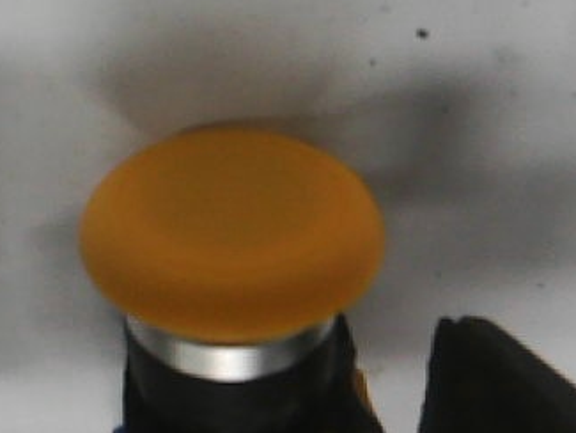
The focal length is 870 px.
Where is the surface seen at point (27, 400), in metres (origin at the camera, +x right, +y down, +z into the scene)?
(-0.042, 0.030, 0.139)

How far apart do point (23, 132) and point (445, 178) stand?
0.062 meters

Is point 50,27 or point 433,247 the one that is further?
point 433,247

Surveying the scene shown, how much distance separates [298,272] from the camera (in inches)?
3.95

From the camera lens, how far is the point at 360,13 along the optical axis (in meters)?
0.117

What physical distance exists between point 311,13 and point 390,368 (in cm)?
6.5

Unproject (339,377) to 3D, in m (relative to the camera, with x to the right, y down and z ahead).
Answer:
(0.007, 0.023, 0.125)

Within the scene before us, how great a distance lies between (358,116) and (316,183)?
20 millimetres

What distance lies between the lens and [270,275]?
0.099m

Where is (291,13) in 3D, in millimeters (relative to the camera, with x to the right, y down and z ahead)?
(0, -27, 115)

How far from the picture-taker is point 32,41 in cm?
11.0

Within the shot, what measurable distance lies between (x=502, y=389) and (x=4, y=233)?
0.071 meters

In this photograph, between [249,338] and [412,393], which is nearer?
[249,338]

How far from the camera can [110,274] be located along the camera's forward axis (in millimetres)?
100

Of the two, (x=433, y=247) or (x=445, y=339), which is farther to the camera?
(x=433, y=247)

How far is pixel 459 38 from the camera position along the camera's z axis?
4.79 inches

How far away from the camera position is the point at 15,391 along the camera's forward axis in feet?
0.452

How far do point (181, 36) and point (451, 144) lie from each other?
4.3 centimetres

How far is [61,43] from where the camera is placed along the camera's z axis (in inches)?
4.36

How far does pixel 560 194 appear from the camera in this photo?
0.138 metres

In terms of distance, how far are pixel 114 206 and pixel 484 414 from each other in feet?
0.160

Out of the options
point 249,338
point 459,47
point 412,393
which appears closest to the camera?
point 249,338

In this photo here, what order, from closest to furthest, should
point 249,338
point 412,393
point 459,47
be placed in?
point 249,338 < point 459,47 < point 412,393
